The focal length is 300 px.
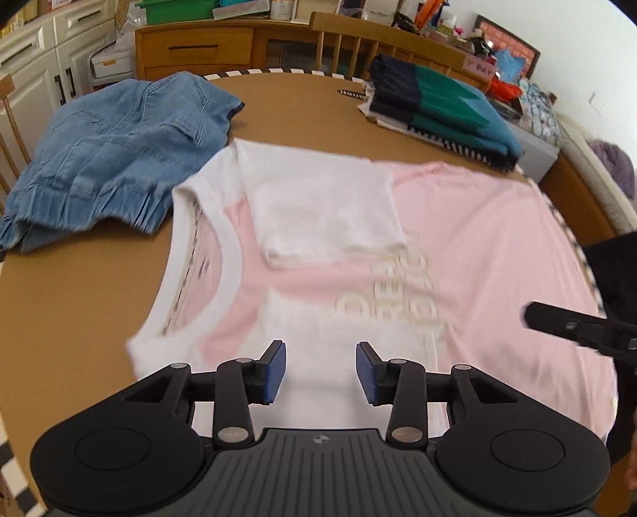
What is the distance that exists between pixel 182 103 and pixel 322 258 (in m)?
0.245

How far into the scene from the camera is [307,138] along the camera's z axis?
1.226 ft

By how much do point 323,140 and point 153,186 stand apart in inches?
9.17

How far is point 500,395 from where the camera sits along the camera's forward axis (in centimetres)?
7.7

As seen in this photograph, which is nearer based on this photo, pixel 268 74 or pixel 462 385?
pixel 462 385

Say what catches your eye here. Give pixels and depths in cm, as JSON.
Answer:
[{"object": "round brown table", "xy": [80, 298], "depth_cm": 19.6}, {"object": "pink T-shirt", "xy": [478, 239], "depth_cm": 32.4}]

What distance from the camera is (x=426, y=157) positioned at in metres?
0.411

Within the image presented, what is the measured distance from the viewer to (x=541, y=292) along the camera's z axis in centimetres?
30.2

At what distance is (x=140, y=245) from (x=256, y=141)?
200 millimetres

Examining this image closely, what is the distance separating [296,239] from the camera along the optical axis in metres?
0.266

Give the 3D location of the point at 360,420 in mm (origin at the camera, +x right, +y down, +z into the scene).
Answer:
(27, 99, 188)

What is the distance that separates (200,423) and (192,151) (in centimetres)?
26.7

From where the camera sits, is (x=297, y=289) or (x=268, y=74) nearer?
(x=297, y=289)

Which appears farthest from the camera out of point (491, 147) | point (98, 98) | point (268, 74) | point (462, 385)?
point (268, 74)

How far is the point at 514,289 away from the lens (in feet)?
0.960

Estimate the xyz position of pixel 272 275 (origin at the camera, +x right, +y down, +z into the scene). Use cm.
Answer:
(-4.0, -0.1, 24.2)

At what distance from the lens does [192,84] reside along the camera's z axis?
0.978 ft

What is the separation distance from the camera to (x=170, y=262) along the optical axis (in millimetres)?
230
